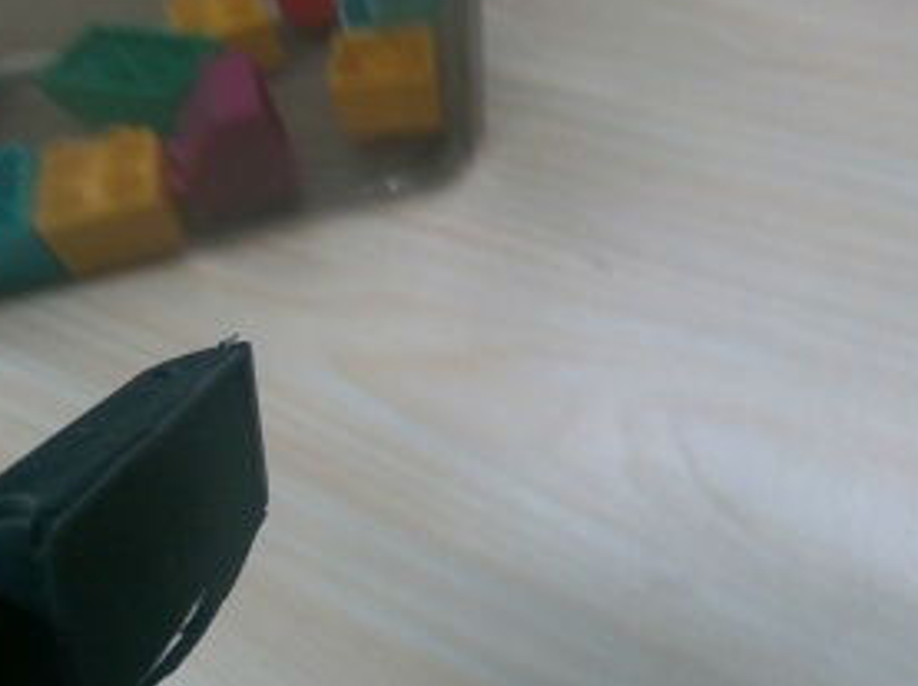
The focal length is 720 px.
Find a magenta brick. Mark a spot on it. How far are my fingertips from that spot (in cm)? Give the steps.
Where the fingertips would meet: pixel (602, 359), depth ≈ 11.2 cm
Magenta brick: pixel (233, 150), depth ≈ 19.0 cm
Forward = object depth - fingertip depth = 19.0 - 11.2 = 7.8 cm
Right of the fingertips ≈ -9.1 cm
Down from the fingertips ≈ -5.0 cm
Total distance = sqrt(forward^2 + right^2 + down^2) = sqrt(7.8^2 + (-9.1)^2 + (-5.0)^2) = 13.0 cm
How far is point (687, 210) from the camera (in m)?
0.22
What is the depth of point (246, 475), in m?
0.08
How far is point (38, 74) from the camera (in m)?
0.16
